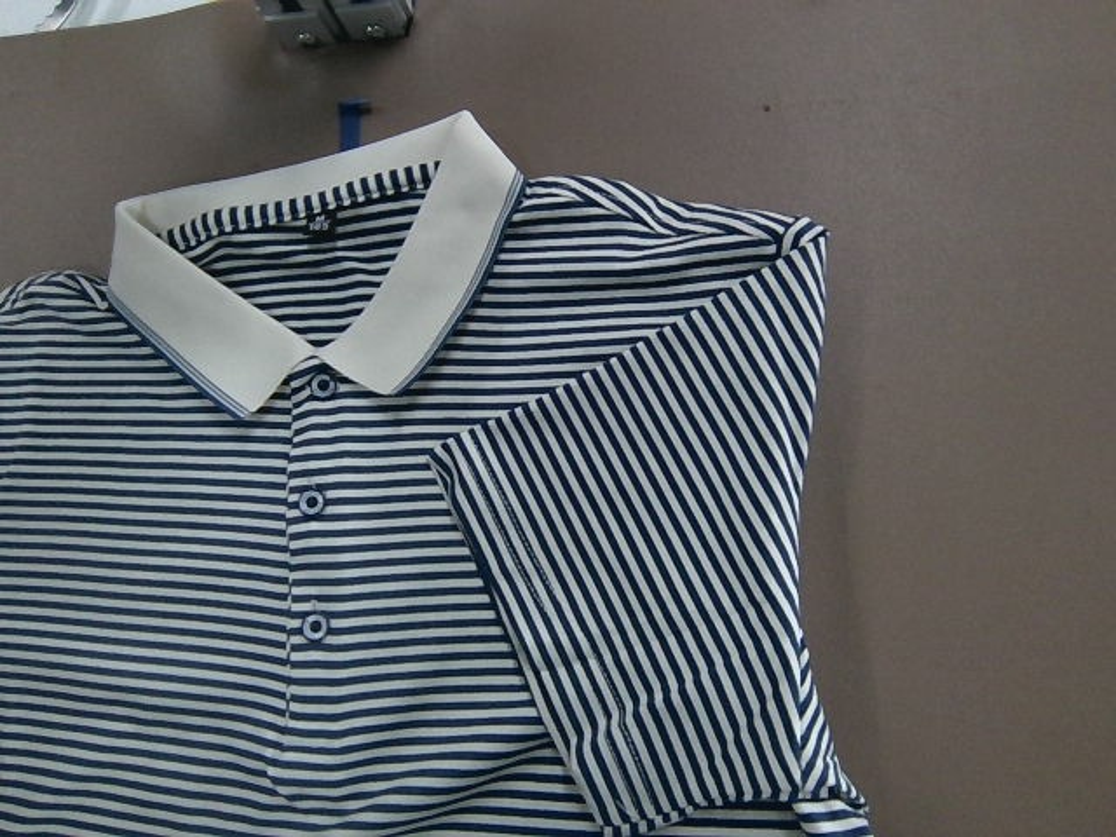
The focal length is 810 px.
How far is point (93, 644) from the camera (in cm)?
33.5
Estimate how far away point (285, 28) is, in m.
0.365
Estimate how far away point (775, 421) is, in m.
0.305
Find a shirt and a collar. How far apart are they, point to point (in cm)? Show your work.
Shirt: at (405, 461), depth ≈ 33.7 cm
Collar: at (238, 353), depth ≈ 34.8 cm
Difference across the image ≈ 8.8 cm
Depth difference = 34.8 - 33.7 = 1.1 cm
Distance = √(difference across the image² + depth difference²) = √(8.8² + 1.1²) = 8.9 cm
